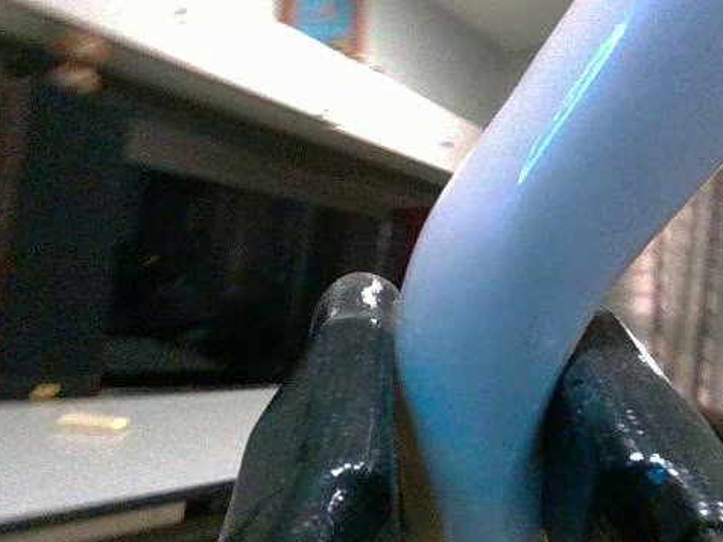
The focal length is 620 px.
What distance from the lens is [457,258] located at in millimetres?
68

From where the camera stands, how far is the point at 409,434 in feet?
0.241

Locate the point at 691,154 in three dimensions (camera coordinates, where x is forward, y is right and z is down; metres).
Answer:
(0.062, 0.035, -0.012)

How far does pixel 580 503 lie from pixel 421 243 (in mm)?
34

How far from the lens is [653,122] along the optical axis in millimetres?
60

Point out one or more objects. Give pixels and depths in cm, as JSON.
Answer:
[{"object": "dustpan handle", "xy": [588, 205], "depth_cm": 6.2}]

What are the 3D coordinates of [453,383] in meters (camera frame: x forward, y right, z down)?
(0.069, 0.010, 0.013)

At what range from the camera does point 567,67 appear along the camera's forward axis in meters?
0.064

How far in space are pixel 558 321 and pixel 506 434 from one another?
0.048 ft

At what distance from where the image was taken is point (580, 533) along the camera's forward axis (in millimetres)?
61

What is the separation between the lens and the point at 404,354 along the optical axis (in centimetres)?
7.3

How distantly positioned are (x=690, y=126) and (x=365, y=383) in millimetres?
43

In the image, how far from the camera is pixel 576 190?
0.062 metres

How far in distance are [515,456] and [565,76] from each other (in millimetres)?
43

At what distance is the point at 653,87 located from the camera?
60mm
